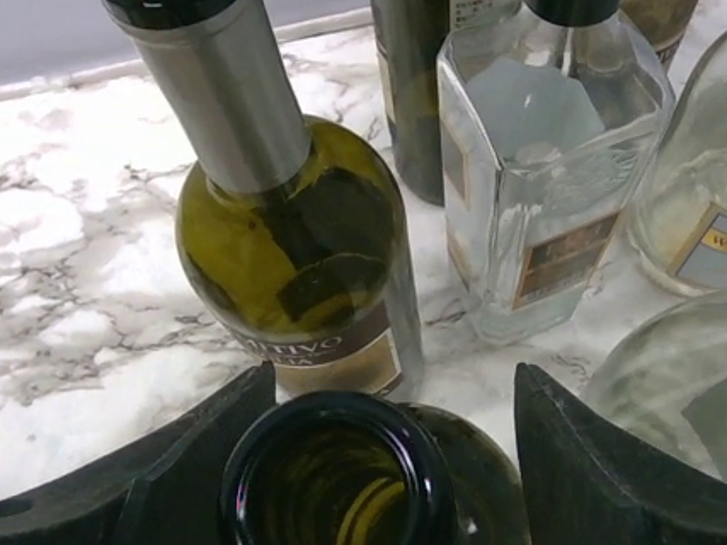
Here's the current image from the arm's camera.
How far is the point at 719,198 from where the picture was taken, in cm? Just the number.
29.1
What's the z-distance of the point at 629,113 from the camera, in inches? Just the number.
8.3
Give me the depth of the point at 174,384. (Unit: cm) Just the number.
39.5
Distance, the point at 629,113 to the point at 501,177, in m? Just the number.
0.046
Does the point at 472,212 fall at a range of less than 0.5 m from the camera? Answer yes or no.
Yes
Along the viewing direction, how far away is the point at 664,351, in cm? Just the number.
19.6
